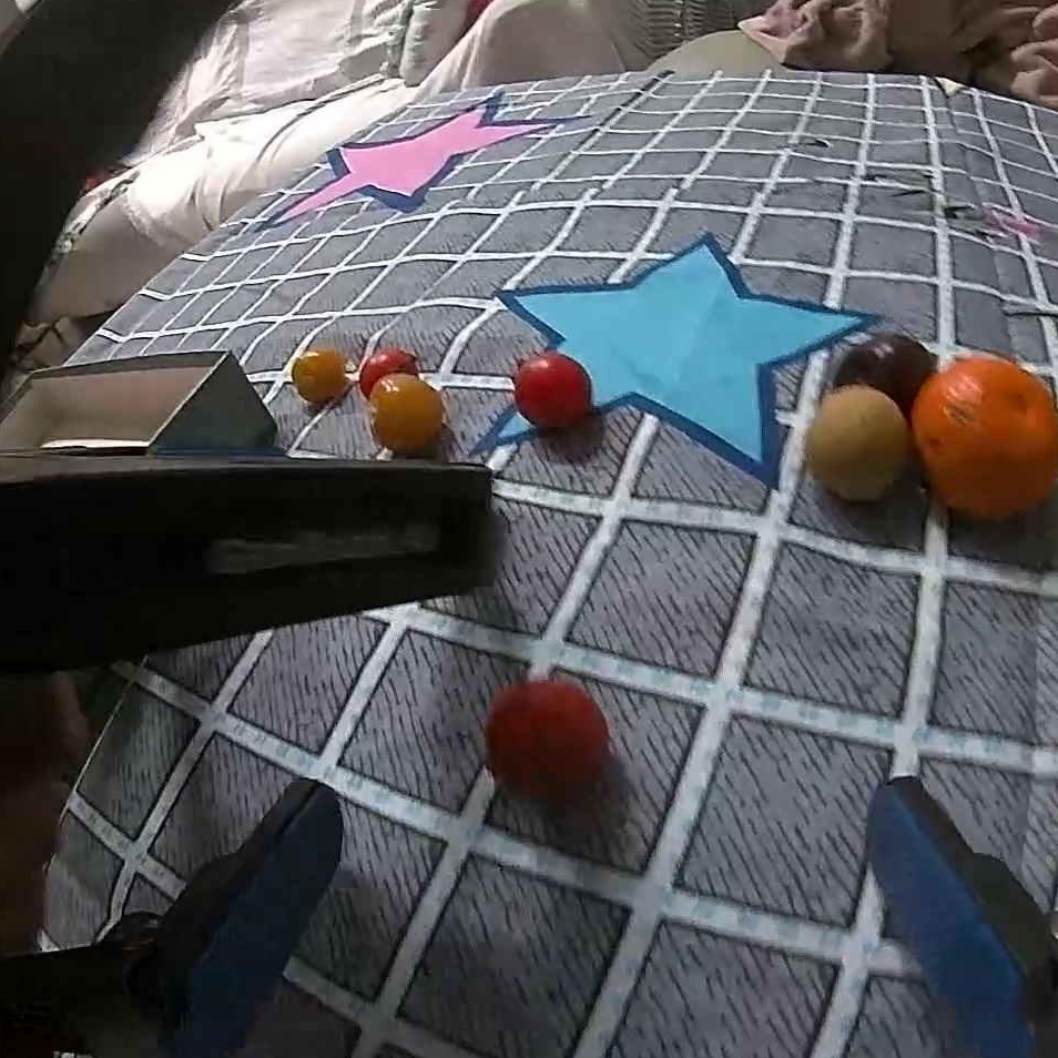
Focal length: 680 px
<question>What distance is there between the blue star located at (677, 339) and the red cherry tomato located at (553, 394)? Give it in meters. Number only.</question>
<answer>0.051</answer>
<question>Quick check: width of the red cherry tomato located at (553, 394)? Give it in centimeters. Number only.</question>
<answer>2.1</answer>
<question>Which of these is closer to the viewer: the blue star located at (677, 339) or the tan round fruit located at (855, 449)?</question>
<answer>tan round fruit</answer>
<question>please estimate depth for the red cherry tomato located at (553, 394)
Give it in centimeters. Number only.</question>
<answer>17.9</answer>
